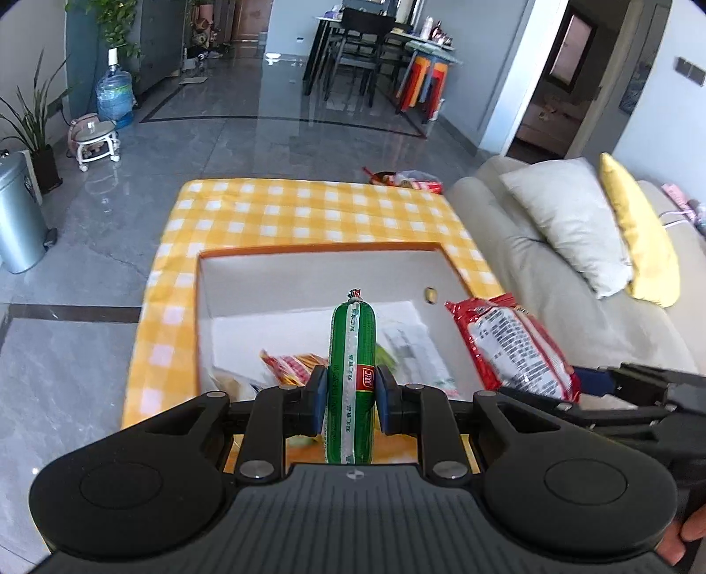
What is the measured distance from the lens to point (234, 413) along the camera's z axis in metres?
0.090

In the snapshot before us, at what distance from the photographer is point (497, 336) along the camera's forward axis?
0.640 ft

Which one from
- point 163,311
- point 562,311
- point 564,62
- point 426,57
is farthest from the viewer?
point 564,62

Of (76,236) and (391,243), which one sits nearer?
(391,243)

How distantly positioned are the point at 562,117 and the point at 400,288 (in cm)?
396.7

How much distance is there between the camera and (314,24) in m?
3.213

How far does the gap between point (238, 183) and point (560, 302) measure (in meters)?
0.717

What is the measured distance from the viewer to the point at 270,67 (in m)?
3.067

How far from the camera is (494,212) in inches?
32.32

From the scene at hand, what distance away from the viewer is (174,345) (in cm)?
35.3

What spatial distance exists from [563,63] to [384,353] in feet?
17.233

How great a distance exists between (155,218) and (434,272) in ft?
3.675

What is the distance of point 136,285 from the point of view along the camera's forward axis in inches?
33.89

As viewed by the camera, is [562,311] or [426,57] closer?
[562,311]

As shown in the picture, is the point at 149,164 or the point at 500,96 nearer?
the point at 149,164

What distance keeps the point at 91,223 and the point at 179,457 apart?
141.4cm

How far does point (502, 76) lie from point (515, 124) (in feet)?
1.253

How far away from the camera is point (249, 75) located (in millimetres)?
2724

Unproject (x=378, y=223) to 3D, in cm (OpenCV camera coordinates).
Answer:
(4.3, -13.5, 60.6)

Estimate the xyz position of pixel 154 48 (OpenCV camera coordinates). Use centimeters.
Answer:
(-162.6, -199.3, 170.9)

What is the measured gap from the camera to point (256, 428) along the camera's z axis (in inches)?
3.01

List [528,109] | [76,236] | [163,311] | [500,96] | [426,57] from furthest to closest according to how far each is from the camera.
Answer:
[528,109]
[426,57]
[500,96]
[76,236]
[163,311]

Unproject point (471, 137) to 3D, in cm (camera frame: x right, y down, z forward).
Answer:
(89.2, -121.5, 221.1)
